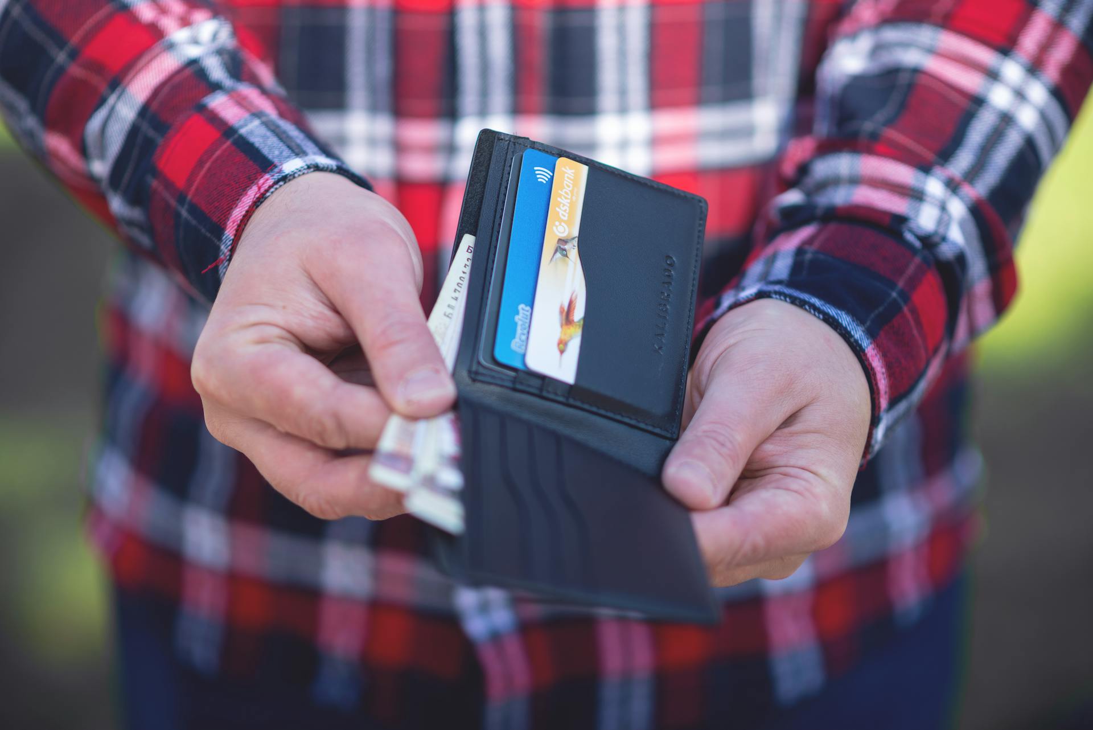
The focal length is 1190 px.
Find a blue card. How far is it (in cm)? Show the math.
Pixel: (524, 257)
Endpoints: (508, 364), (539, 152)
Span in pixels = √((539 − 508)² + (364 − 152)²) = 214 px
Actual span ≈ 8.5 cm
Depth = focal length × actual span ÷ span in pixels = 1190 × 8.5 ÷ 214 = 47.3 cm
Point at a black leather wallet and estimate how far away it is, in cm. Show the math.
Pixel: (590, 427)
Endpoints: (582, 161), (582, 602)
Span in pixels = 602 − 161 = 441 px
Actual span ≈ 16.8 cm
Depth = focal length × actual span ÷ span in pixels = 1190 × 16.8 ÷ 441 = 45.3 cm
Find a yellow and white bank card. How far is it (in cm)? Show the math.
Pixel: (559, 280)
Endpoints: (552, 376), (570, 160)
Span in pixels = √((570 − 552)² + (376 − 160)²) = 217 px
Actual span ≈ 8.6 cm
Depth = focal length × actual span ÷ span in pixels = 1190 × 8.6 ÷ 217 = 47.2 cm
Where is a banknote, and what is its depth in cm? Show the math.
Pixel: (438, 436)
Endpoints: (416, 515), (467, 235)
Span in pixels = √((467 − 416)² + (515 − 235)²) = 285 px
Actual span ≈ 9.8 cm
Depth = focal length × actual span ÷ span in pixels = 1190 × 9.8 ÷ 285 = 40.9 cm
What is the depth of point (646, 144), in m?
0.57
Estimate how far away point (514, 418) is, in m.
0.45
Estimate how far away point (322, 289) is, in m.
0.43
